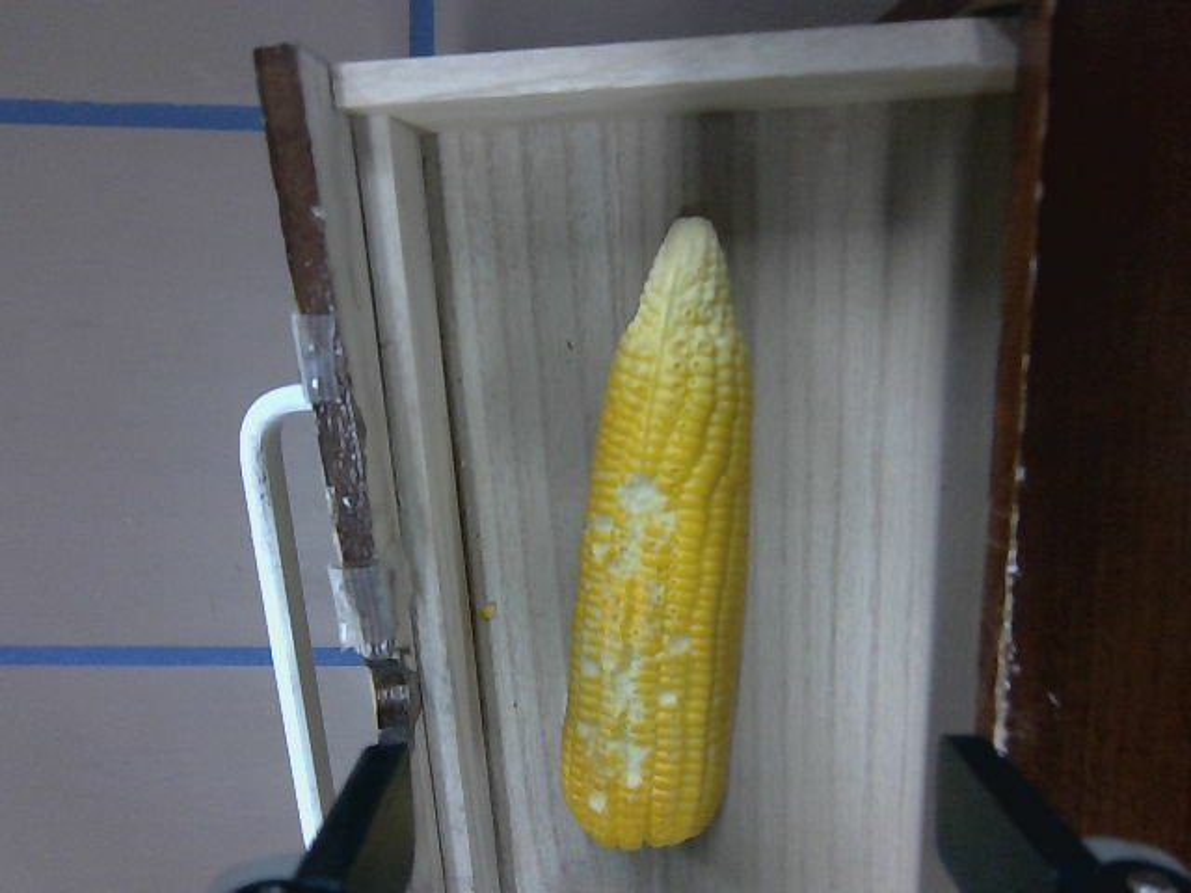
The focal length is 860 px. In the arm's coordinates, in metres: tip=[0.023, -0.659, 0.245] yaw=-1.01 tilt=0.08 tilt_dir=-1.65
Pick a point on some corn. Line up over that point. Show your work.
Corn: at (663, 559)
Where the gripper would land: (630, 613)
Gap right in the picture ≈ 0.010 m
Gap up in the picture ≈ 0.015 m
Picture right, in the arm's axes = (cos(yaw), sin(yaw)) = (cos(-1.01), sin(-1.01)) = (0.532, -0.847)
Picture up, in the arm's axes = (-sin(yaw), cos(yaw)) = (0.847, 0.532)
Move = gap right × picture right + gap up × picture up = 0.010 × (0.532, -0.847) + 0.015 × (0.847, 0.532) = (0.018, 0.000) m
Target = tip + move = (0.023, -0.659) + (0.018, 0.000) = (0.041, -0.659) m
Distance to move = √(0.018² + 0.000²) = 0.018 m
Lined up to begin with (within 0.02 m)? 0.018 < 0.02, so yes
